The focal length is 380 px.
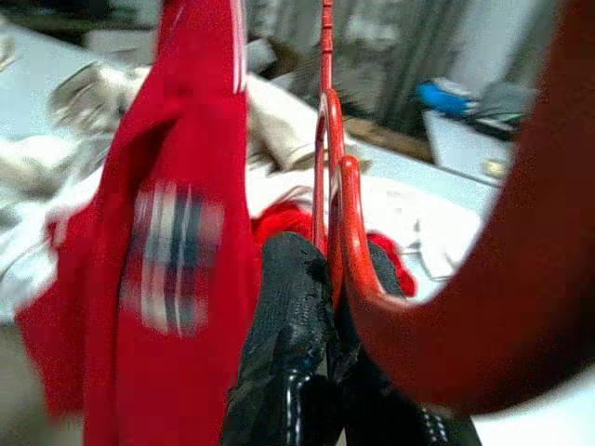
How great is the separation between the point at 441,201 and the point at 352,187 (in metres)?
0.449

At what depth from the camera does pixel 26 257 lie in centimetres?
28.6

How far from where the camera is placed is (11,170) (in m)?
0.348

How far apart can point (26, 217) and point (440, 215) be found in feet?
1.431

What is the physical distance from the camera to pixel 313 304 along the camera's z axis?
0.220ft

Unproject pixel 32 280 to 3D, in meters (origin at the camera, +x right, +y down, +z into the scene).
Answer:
(-0.201, 0.046, 0.284)

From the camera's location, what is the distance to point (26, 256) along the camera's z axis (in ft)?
0.939

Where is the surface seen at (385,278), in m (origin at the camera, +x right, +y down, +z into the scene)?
(0.017, 0.011, 0.071)

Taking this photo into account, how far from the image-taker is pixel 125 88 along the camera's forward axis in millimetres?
417

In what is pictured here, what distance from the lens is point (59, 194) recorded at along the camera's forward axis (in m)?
0.342

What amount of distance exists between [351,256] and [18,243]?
12.55 inches

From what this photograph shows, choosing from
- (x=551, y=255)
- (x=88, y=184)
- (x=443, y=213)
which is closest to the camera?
(x=551, y=255)

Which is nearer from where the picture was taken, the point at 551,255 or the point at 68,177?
the point at 551,255

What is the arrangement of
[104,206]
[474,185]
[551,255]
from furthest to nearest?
[474,185] → [104,206] → [551,255]

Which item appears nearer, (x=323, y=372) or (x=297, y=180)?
(x=323, y=372)

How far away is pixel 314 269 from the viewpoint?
0.076m

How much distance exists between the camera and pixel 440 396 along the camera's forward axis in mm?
56

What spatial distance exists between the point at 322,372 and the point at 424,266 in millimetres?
382

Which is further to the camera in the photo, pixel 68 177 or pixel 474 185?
pixel 474 185

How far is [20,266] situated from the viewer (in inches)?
11.16

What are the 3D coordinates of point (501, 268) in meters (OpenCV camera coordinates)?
(0.028, 0.007, 0.052)
